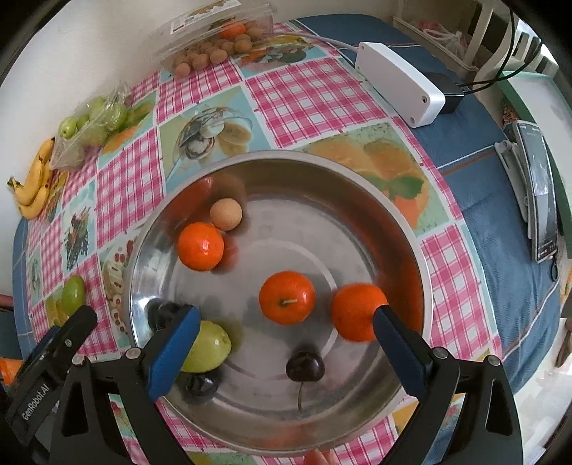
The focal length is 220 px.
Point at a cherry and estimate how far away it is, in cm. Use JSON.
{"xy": [305, 365], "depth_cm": 13.2}
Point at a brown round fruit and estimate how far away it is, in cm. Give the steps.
Position in the image: (225, 214)
Endpoints: (214, 202), (237, 225)
Size in the image = sqrt((237 - 214)^2 + (225 - 202)^2) = 33 px
True size ≈ 2.5 cm
Depth = focal length * true size / size in the image = 220 * 2.5 / 33 = 16.7 cm
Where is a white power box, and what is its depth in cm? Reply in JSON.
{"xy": [400, 89], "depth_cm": 15.6}
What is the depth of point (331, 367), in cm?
14.7
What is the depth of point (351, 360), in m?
0.145
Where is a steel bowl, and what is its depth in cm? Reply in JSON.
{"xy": [286, 155], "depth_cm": 14.8}
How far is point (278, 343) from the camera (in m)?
0.157
